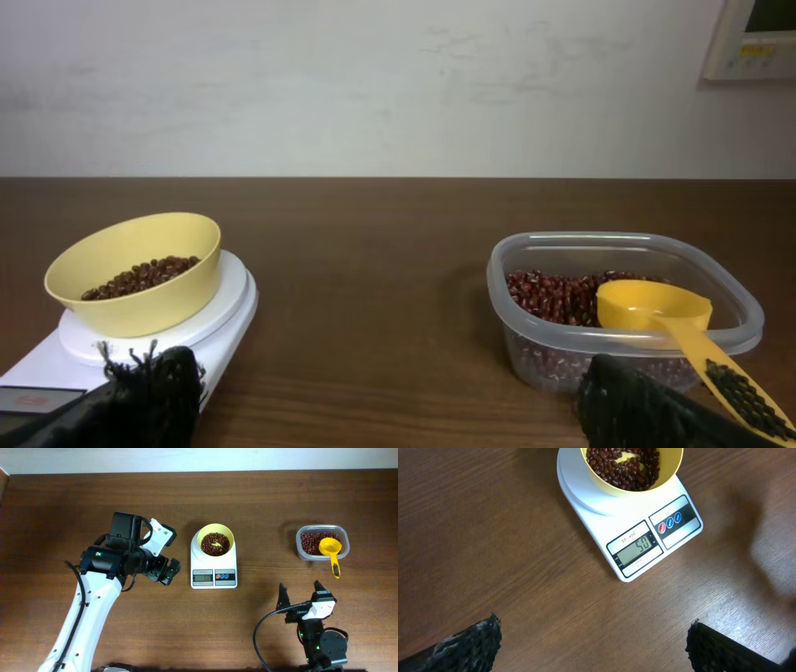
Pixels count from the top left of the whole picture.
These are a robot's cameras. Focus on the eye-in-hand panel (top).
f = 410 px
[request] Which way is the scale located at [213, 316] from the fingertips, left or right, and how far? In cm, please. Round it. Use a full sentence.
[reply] In the left-right direction, the scale located at [213, 316] is displaced from the claw by 14 centimetres to the left.
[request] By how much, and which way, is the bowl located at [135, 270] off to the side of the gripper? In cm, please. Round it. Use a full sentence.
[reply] To be in line with the bowl located at [135, 270], the fingertips should slide 23 centimetres to the left.
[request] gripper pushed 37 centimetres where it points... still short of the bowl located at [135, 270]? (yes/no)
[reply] no
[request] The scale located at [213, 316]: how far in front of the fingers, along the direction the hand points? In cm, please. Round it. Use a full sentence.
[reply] Measured along the approach axis, the fingertips are short of the scale located at [213, 316] by 18 centimetres.
